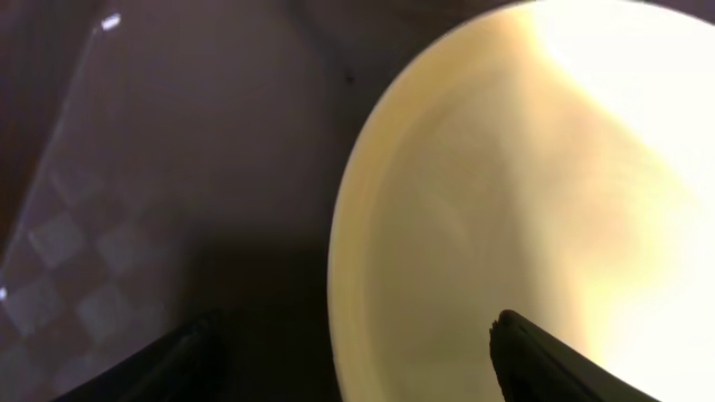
A string stretched from the point at <360, 160> to the point at <263, 276> would measure 43 millimeters.
A string stretched from the point at <181, 153> to the point at <139, 325> would measure 50 millimeters.
A string stretched from the point at <461, 261> to the point at <546, 356> would measure 41 millimeters.
As far as I can tell, the point at <139, 325> is 96 millimeters from the camera.
As for the point at <263, 276> and the point at <546, 356>, the farther away is the point at <263, 276>.
As far as I can tell, the point at <360, 160> is 100 millimeters from the camera.
